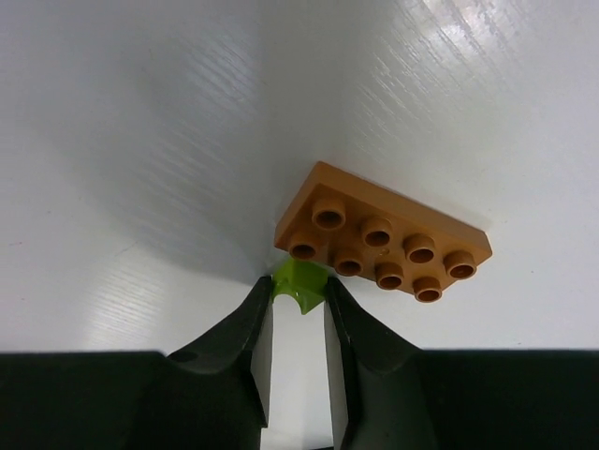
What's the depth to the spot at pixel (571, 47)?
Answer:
7.8 centimetres
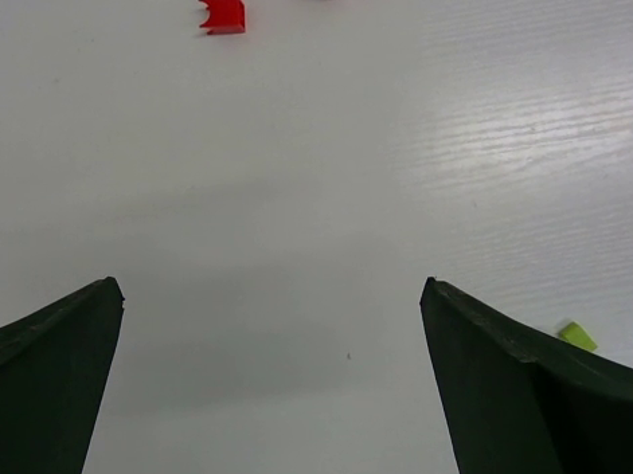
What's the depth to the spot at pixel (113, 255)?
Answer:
31.4 centimetres
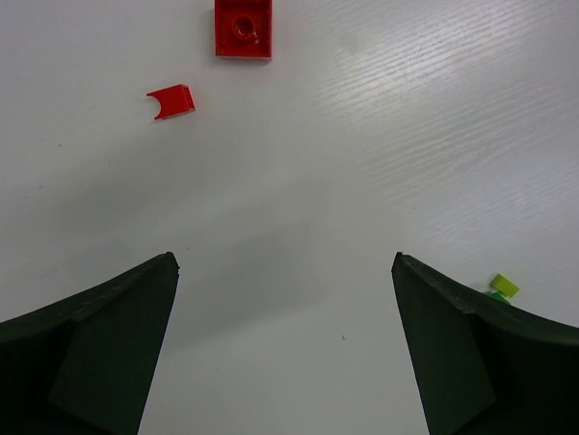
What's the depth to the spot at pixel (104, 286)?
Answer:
11.1 centimetres
